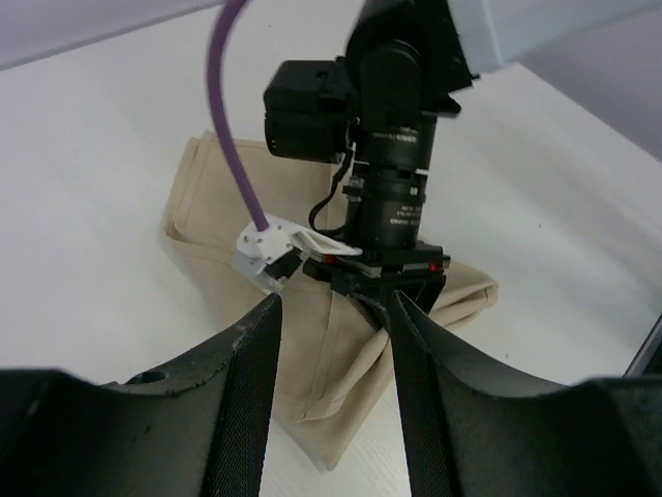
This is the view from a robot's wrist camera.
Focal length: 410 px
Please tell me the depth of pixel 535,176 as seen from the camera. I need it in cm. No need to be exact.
Approx. 53 cm
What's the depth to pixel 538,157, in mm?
Approx. 550 mm
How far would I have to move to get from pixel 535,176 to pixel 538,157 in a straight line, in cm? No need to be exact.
Approx. 4 cm
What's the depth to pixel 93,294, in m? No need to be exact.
Approx. 0.36 m
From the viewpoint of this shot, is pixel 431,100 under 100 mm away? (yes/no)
No
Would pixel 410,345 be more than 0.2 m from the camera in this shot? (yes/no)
No
